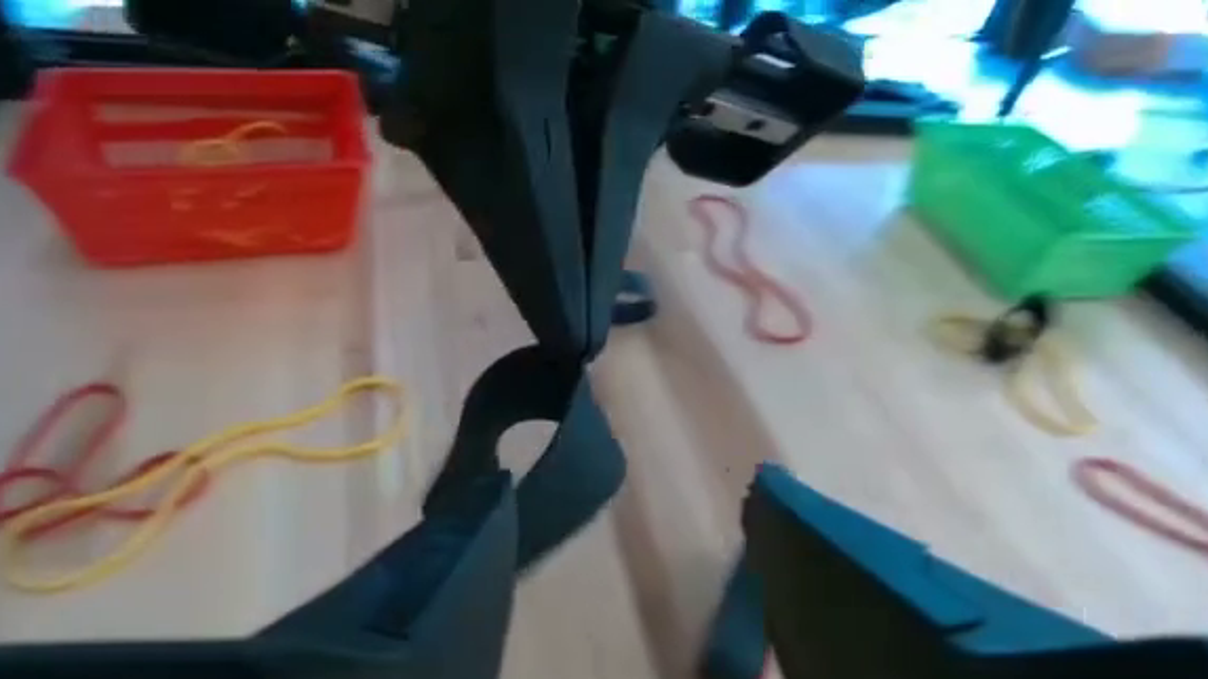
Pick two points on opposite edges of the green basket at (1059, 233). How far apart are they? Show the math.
Real span ≈ 15.8 cm
Edge pixels: (917, 150), (1136, 281)
Span in the image = √((1136 - 917)² + (281 - 150)²) = 255 px
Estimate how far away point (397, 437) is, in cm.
28.5
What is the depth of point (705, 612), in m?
0.25
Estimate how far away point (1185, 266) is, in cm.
45.1
